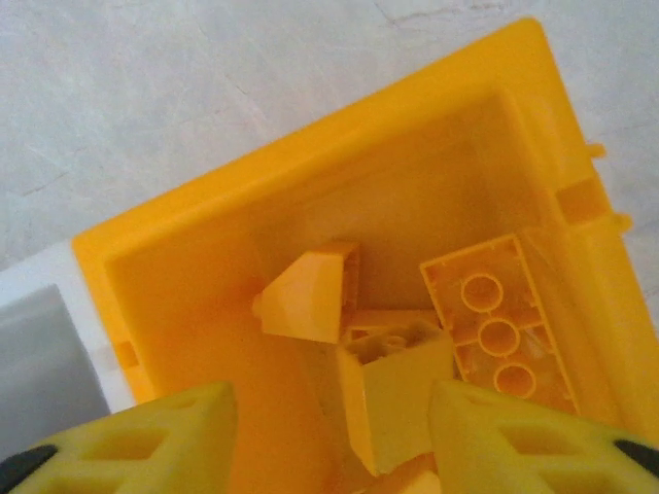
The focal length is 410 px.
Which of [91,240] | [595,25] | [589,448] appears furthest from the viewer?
[595,25]

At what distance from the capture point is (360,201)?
158mm

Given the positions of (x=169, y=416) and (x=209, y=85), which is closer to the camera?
(x=169, y=416)

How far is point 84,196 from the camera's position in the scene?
0.668 ft

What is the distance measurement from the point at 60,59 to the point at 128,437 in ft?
0.67

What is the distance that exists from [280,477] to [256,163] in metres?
0.11

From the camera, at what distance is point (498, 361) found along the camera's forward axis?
0.14m

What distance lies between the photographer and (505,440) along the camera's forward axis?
0.06 metres

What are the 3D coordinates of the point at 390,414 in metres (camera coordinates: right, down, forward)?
(0.020, 0.051, 0.124)

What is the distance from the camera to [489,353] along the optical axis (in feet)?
0.44

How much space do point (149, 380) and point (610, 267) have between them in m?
0.11

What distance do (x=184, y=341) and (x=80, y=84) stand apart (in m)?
0.15

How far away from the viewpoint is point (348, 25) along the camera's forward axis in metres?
0.15

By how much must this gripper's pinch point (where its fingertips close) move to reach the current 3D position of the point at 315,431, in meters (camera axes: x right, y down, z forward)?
(-0.005, 0.042, 0.076)

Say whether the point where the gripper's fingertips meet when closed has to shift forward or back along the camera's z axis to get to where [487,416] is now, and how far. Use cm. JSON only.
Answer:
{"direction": "back", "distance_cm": 2.2}

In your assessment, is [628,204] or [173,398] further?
[628,204]

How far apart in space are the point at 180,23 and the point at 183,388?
6.03 inches

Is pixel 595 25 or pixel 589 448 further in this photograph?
pixel 595 25

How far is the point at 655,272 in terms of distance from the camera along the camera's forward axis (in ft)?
0.45

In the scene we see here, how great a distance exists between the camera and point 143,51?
0.603ft

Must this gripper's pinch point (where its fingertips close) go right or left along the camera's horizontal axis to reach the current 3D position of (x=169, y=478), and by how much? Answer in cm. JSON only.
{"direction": "left", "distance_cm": 2.4}

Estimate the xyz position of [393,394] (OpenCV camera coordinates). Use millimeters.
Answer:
(21, 45, 124)

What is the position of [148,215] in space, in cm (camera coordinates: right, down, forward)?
(-4.5, -0.8, 10.3)

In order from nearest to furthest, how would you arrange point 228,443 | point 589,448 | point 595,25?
point 589,448, point 228,443, point 595,25

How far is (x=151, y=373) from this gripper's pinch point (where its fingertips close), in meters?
0.05

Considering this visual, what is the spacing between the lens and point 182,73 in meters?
0.18

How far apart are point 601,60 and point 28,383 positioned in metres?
0.27
